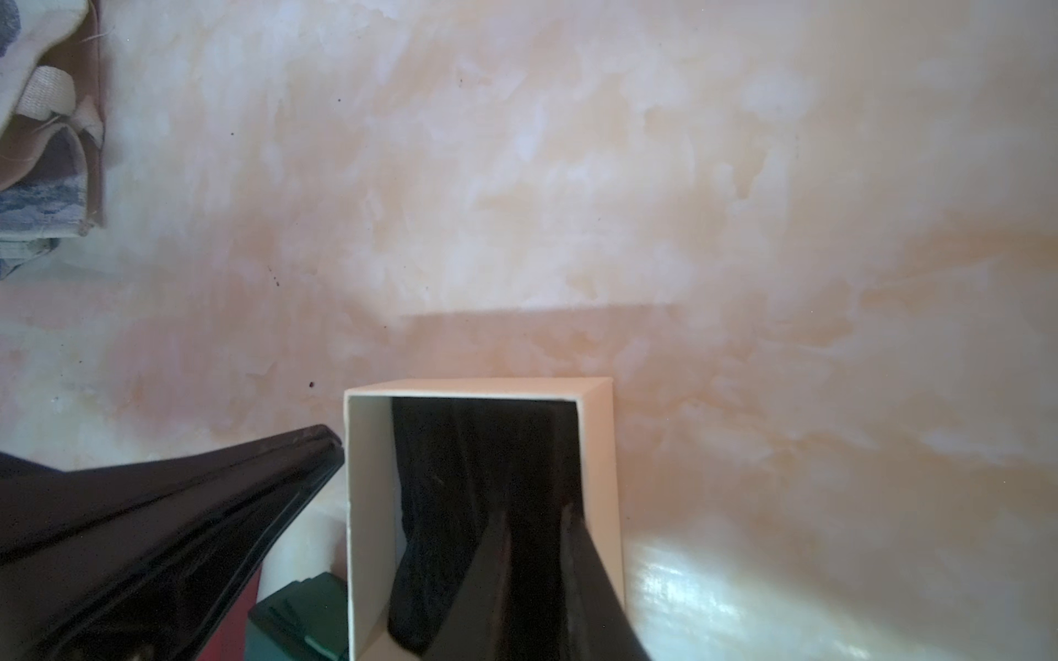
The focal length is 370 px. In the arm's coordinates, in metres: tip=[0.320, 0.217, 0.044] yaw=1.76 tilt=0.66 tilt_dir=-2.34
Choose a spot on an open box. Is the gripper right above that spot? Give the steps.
Open box: pixel (370, 516)
Spot straight below the gripper: (556, 504)
Error right in the picture ~ -0.065 m
Error up in the picture ~ -0.012 m
Picture right, in the arm's axes = (cos(yaw), sin(yaw)) = (cos(1.76), sin(1.76)) = (-0.188, 0.982)
Picture up, in the arm's axes = (-sin(yaw), cos(yaw)) = (-0.982, -0.188)
Move = error right * picture right + error up * picture up = -0.065 * (-0.188, 0.982) + (-0.012) * (-0.982, -0.188) = (0.024, -0.062) m
Goal = tip + move = (0.320, 0.217) + (0.024, -0.062) = (0.344, 0.155) m
Distance to move = sqrt(0.024**2 + (-0.062)**2) = 0.066 m
Lined up (within 0.02 m)? 0.066 >= 0.02, so no
